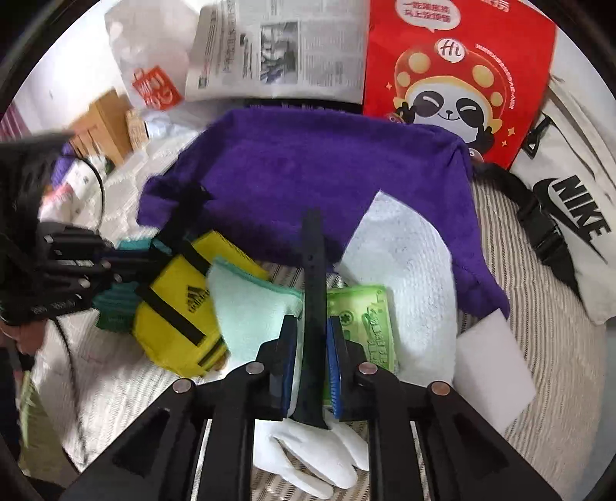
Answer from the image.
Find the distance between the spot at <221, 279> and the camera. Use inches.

About 5.9 in

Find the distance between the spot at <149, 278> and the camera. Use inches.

About 5.9 in

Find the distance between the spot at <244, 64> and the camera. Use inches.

About 9.9 in

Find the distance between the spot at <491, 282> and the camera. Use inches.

About 5.4 in

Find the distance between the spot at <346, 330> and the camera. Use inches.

About 5.4 in

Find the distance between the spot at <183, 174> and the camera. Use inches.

About 9.3 in

